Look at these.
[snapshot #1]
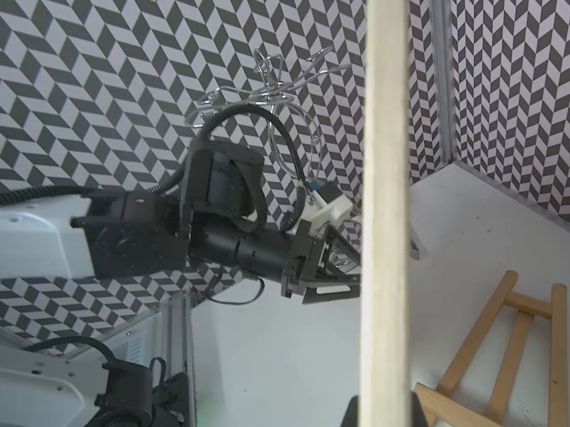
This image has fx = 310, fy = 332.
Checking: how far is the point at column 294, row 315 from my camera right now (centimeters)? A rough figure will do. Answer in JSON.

{"estimate_cm": 57}

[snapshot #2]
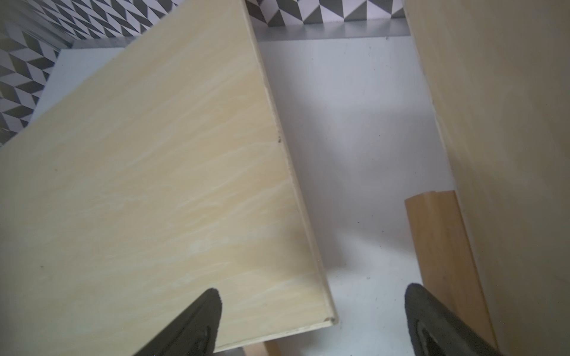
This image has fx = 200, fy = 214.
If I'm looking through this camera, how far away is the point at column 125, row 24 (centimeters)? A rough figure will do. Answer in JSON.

{"estimate_cm": 33}

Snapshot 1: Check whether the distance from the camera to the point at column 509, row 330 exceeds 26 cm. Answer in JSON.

{"estimate": true}

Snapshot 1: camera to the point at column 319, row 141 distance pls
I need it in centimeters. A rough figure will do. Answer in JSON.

{"estimate_cm": 68}

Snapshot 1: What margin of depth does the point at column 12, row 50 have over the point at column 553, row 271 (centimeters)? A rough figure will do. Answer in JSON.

{"estimate_cm": 12}

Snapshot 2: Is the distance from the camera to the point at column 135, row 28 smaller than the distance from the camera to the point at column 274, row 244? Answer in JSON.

{"estimate": false}

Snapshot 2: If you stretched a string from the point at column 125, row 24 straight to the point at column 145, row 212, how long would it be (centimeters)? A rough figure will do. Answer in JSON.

{"estimate_cm": 34}

